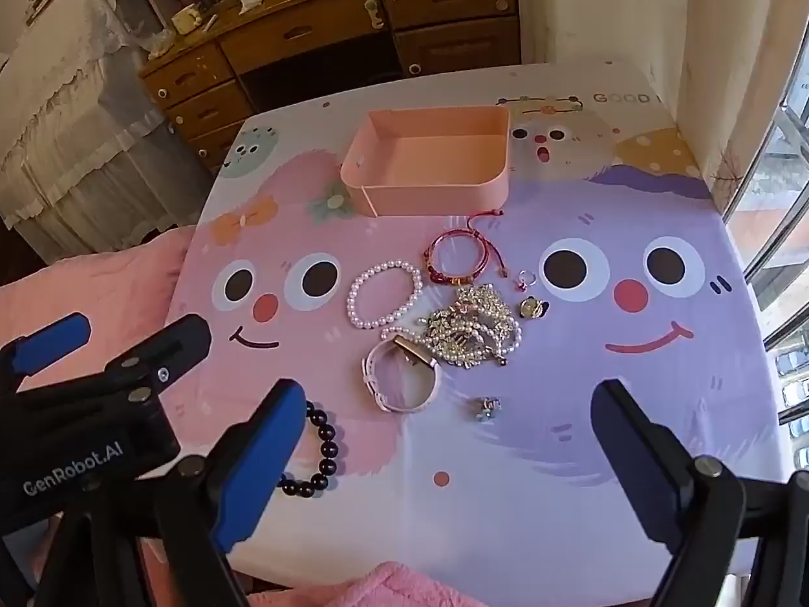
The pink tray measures 18 cm across.
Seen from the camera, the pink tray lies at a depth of 46 cm.
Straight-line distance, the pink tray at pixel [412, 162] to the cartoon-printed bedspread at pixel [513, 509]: 38 cm.
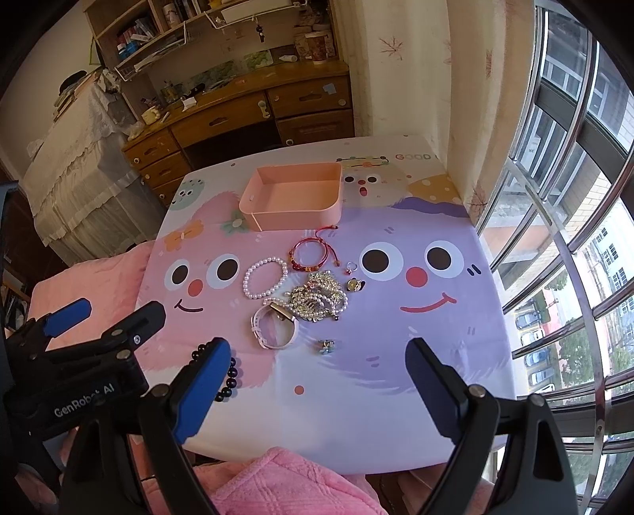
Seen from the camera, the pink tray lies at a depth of 45 cm.
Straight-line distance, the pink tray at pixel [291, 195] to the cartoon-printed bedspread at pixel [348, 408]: 38 cm.
